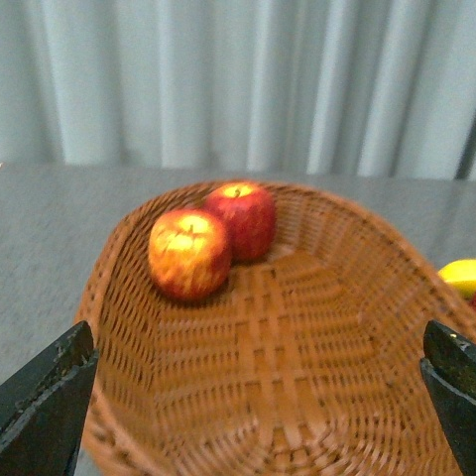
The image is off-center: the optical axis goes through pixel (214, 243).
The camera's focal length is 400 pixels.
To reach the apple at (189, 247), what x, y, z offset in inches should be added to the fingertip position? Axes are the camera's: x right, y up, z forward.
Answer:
[-1.1, 0.7, 7.6]
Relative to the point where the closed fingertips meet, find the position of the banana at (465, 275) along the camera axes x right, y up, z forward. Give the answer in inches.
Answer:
[8.4, -0.3, 9.8]
